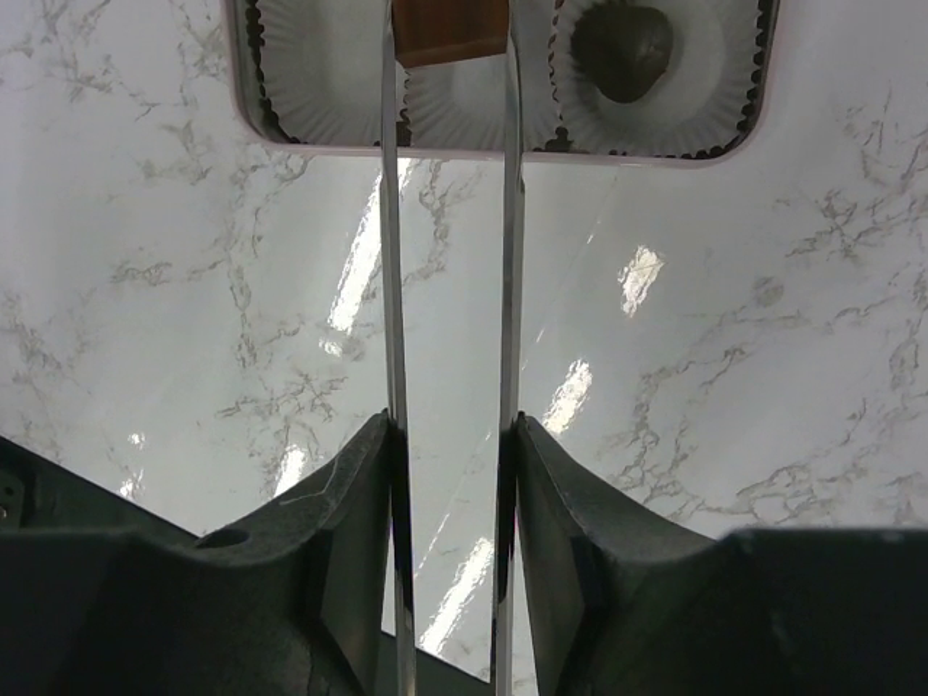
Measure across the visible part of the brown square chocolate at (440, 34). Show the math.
Physical size ≈ 3.1 cm
Edges: (395, 34), (506, 34)
Size in the image = 506 - 395 = 111 px
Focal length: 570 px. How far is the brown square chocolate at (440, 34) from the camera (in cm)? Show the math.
Distance from the camera = focal length · physical size / size in the image = 570 · 3.1 / 111 = 15.9 cm
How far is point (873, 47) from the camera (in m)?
0.208
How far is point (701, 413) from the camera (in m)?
0.267
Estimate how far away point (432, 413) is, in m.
0.294
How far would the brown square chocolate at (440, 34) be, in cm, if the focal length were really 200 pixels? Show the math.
Distance from the camera = focal length · physical size / size in the image = 200 · 3.1 / 111 = 5.6 cm
